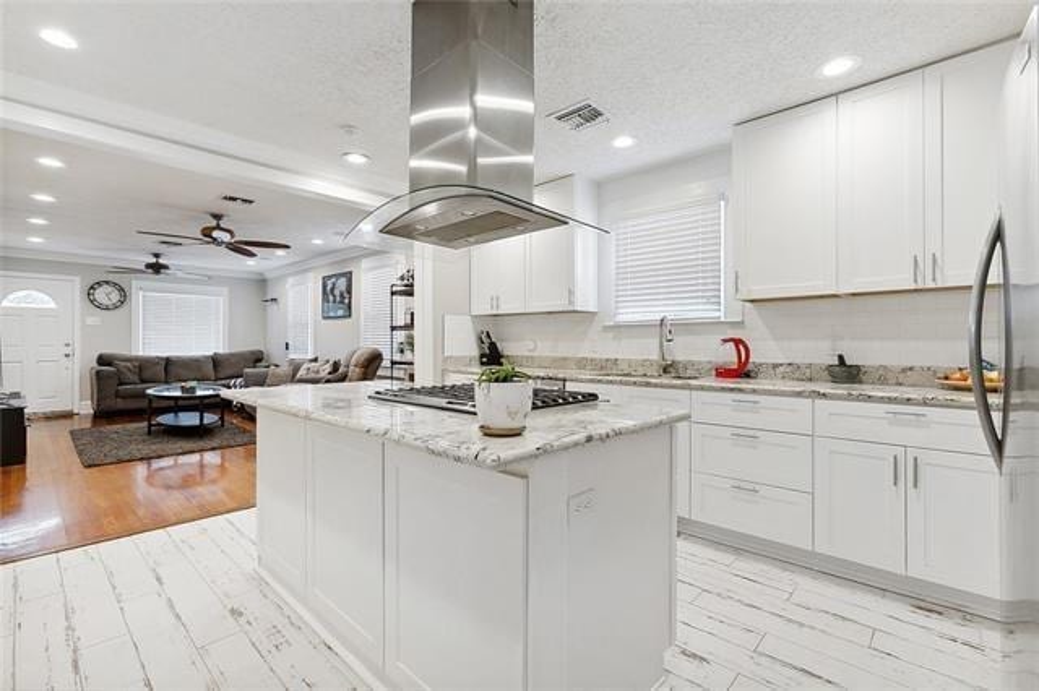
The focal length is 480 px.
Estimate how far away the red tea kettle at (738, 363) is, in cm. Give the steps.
Edges: (732, 336), (732, 379)
Real size ~ 28.4 cm
Size in the image = 379 - 336 = 43 px
Distance = focal length * real size / size in the image = 480 * 28.4 / 43 = 317.0 cm
